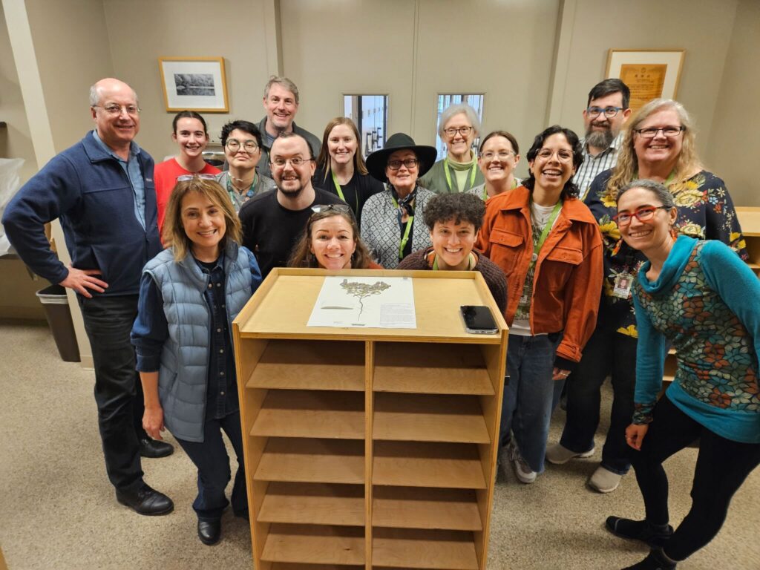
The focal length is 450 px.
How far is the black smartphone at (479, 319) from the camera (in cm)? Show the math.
Opposite edges: (460, 306), (497, 331)
Actual size across the line of sight ~ 11.4 cm
Apparent size = sqrt((497 - 460)**2 + (331 - 306)**2) = 45 px
Depth = focal length * actual size / apparent size = 450 * 11.4 / 45 = 114.0 cm
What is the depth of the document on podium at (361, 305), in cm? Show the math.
Opposite edges: (313, 307), (415, 309)
Actual size across the line of sight ~ 29.0 cm
Apparent size = sqrt((415 - 313)**2 + (309 - 307)**2) = 102 px
Depth = focal length * actual size / apparent size = 450 * 29.0 / 102 = 127.9 cm
